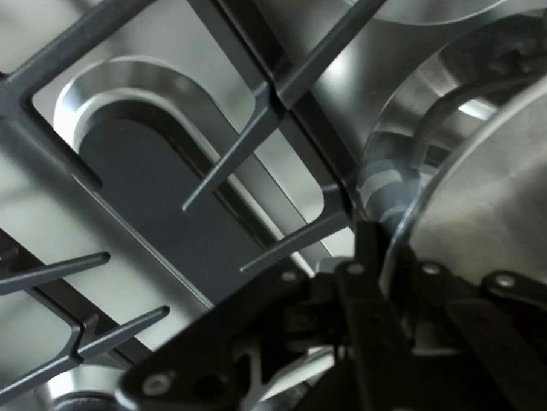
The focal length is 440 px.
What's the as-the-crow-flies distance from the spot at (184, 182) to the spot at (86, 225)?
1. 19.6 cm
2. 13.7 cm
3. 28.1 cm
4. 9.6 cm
2
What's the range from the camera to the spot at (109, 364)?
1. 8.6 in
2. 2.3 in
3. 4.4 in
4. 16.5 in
4
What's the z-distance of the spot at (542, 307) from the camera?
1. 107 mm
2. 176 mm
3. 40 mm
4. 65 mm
1
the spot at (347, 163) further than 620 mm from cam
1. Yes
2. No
2
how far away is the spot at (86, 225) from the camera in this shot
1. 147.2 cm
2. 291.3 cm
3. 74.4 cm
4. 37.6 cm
4
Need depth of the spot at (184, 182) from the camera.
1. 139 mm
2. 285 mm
2
